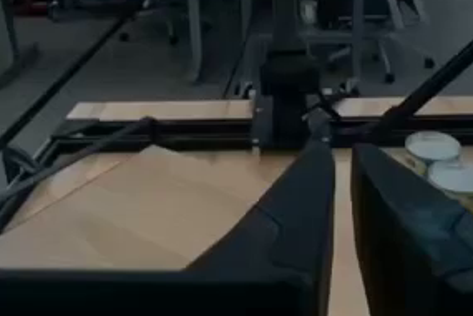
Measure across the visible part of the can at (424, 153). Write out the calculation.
True span ≈ 6.1 cm
Endpoints: (407, 153), (458, 153)
Span in the image = 458 − 407 = 51 px
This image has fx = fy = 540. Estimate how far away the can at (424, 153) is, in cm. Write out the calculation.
Depth = focal length × true span / span in the image = 540 × 6.1 / 51 = 64.6 cm
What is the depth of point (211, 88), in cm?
306.2
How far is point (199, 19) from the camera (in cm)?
315.0
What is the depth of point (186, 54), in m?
3.564
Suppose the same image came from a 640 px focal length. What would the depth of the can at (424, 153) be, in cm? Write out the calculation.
Depth = focal length × true span / span in the image = 640 × 6.1 / 51 = 76.5 cm
